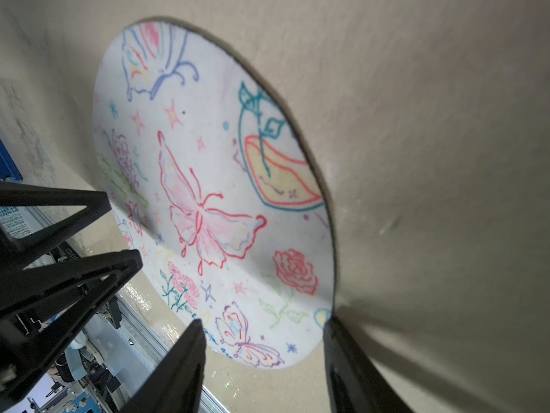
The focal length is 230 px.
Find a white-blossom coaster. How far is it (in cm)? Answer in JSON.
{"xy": [214, 193], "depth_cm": 10.4}
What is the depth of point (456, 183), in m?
0.055
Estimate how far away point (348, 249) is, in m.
0.079
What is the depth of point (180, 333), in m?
0.212
